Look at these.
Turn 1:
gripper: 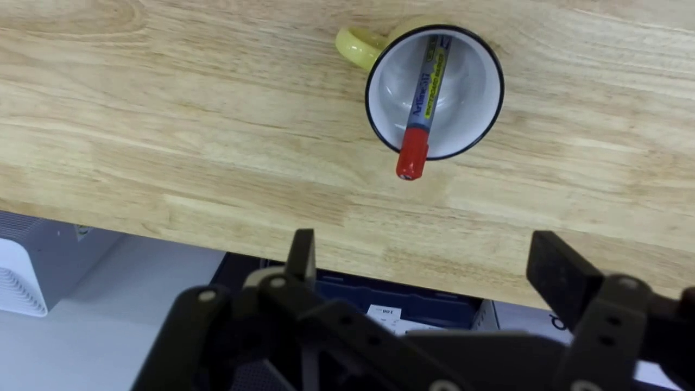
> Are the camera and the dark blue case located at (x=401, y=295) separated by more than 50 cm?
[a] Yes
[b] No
a
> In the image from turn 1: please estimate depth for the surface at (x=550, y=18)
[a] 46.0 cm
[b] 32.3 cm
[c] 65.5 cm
b
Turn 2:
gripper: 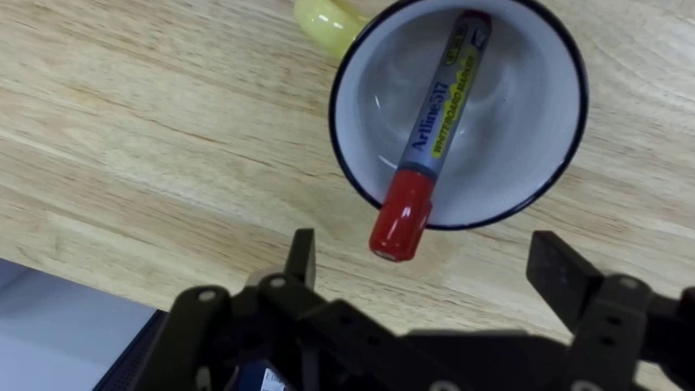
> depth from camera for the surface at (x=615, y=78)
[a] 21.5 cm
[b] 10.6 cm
a
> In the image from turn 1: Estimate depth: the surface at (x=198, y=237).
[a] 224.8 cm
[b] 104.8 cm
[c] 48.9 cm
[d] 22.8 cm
c
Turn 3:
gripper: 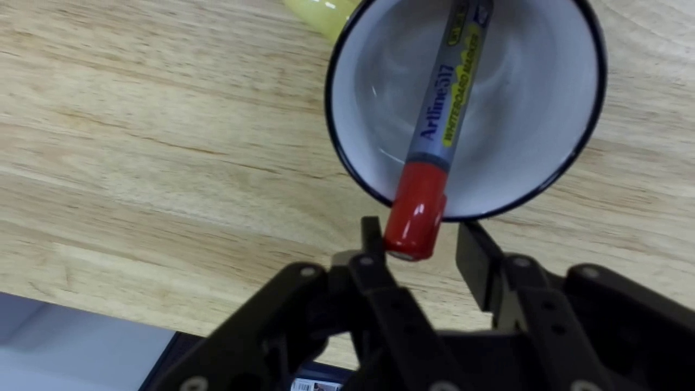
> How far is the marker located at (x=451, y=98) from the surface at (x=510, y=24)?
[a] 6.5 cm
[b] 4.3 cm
a
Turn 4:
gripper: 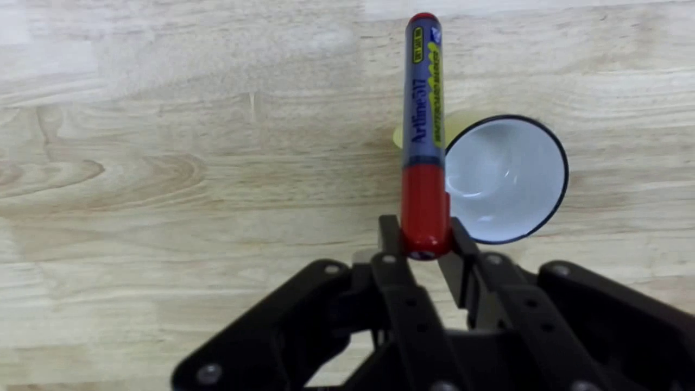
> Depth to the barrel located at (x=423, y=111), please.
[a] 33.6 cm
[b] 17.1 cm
b
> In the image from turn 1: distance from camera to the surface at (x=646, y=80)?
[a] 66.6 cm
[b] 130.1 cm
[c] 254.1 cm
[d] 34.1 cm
d
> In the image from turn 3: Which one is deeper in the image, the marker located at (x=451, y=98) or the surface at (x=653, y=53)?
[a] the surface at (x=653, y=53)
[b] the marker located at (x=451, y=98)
a
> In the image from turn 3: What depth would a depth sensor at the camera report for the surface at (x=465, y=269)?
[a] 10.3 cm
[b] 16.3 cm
b
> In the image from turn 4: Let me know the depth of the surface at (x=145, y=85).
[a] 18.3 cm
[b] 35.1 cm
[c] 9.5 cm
b
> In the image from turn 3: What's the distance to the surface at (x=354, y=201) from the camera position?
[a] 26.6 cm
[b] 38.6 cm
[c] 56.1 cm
a
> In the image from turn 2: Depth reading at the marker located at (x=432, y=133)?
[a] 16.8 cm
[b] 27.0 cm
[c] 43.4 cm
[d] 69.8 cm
a
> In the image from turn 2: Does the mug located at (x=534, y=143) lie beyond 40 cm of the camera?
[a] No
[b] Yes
a
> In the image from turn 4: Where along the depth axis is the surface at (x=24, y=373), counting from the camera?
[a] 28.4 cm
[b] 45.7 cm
b
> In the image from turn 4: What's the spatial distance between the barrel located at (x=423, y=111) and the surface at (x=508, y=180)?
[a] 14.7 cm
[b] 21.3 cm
b
